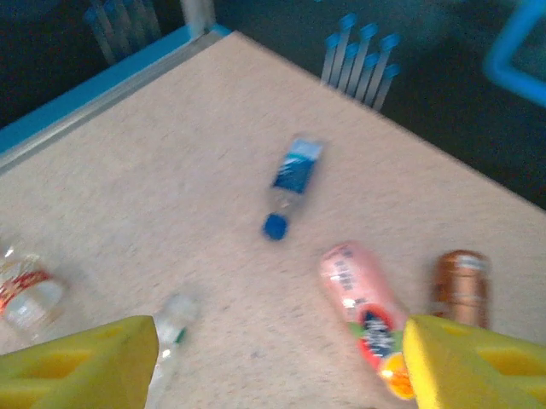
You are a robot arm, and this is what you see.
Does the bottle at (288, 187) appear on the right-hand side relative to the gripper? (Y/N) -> Y
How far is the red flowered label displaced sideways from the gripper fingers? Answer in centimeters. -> 28.0 centimetres to the left
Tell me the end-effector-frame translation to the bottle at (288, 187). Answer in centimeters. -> 1.6 centimetres to the right, 9.4 centimetres down, 33.0 centimetres forward
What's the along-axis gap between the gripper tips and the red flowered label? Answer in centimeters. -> 20.9 centimetres
